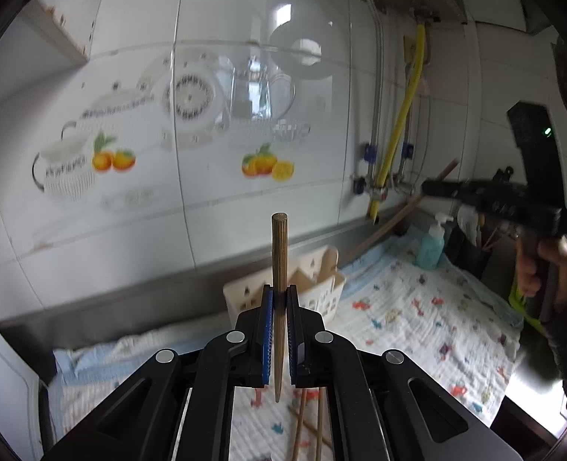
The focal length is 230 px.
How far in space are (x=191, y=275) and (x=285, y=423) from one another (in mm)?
278

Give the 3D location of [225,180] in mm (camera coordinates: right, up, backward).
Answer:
(-90, 77, -343)

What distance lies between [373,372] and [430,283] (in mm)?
566

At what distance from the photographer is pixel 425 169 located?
58.9 centimetres

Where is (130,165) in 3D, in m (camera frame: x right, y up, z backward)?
(-0.207, 0.089, -0.253)

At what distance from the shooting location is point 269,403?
26.6cm

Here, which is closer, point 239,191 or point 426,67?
point 239,191

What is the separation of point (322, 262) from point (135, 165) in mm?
335

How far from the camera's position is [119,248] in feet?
0.938

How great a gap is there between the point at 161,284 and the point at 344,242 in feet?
1.329

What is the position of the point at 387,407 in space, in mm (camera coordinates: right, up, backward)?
(31, -52, -48)

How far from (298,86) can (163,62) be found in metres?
0.222

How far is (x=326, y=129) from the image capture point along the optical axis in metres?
0.401

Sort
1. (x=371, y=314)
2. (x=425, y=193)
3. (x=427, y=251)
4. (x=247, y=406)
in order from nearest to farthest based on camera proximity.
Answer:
(x=425, y=193) < (x=247, y=406) < (x=371, y=314) < (x=427, y=251)

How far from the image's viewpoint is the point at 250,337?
0.080m

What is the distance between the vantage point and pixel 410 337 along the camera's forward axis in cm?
36.4

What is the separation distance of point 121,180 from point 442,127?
29.77 inches

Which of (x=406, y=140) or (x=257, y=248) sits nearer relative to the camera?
(x=257, y=248)

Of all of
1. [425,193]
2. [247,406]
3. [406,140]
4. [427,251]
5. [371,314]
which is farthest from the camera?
[427,251]

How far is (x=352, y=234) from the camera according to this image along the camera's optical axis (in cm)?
53.6

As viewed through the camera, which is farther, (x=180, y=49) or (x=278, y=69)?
(x=278, y=69)

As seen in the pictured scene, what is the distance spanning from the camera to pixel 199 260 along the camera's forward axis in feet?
1.230

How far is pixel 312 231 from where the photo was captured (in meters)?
0.493
